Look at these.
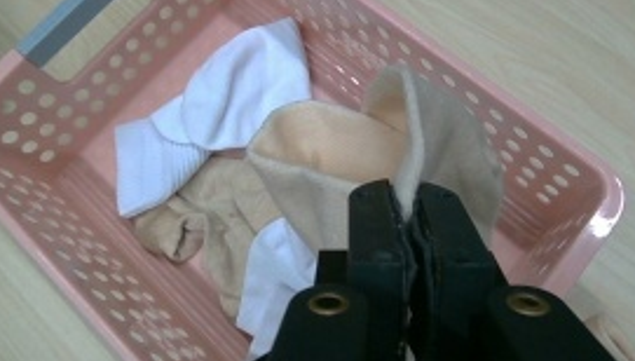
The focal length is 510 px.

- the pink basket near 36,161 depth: 0.34 metres
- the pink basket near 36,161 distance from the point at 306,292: 0.32 metres
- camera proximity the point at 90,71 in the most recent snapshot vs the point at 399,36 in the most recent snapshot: the point at 399,36 in the most recent snapshot
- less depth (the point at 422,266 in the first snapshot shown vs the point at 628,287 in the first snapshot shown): the point at 422,266 in the first snapshot shown
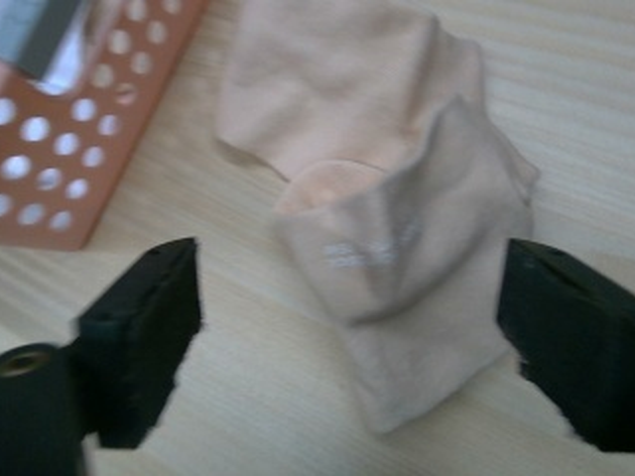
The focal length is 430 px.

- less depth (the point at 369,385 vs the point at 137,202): the point at 369,385
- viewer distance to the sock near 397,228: 0.15 metres
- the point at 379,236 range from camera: 0.15 metres
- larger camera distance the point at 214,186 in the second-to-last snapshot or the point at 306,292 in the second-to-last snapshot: the point at 214,186 in the second-to-last snapshot
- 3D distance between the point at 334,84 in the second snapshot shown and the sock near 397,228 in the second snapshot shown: 0.07 metres
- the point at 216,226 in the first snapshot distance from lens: 0.31 metres
